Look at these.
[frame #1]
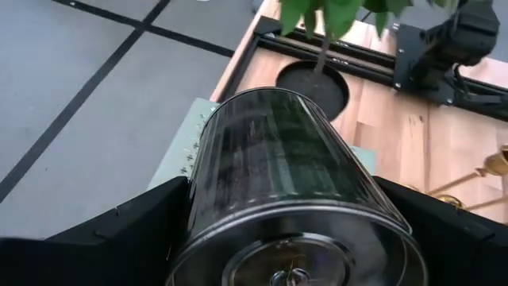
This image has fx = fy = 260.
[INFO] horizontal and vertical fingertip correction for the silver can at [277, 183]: Left: 0 cm, up: 2 cm.
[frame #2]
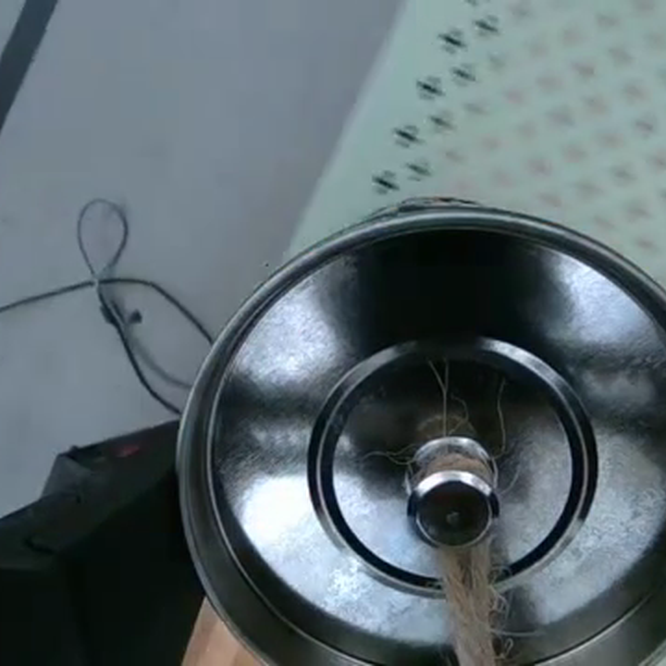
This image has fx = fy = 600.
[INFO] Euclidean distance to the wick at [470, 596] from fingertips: 3 cm.
